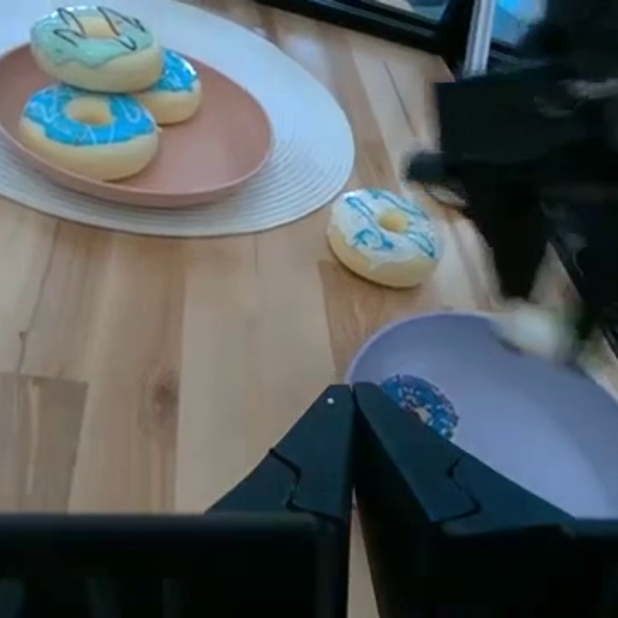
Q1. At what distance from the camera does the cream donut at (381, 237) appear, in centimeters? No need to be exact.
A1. 37 cm

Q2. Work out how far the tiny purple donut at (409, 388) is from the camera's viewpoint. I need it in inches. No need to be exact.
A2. 12 in

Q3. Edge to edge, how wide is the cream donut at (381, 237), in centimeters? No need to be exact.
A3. 8 cm

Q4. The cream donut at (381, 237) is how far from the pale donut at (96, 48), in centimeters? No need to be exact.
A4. 22 cm

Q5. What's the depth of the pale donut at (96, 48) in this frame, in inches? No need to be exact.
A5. 14 in

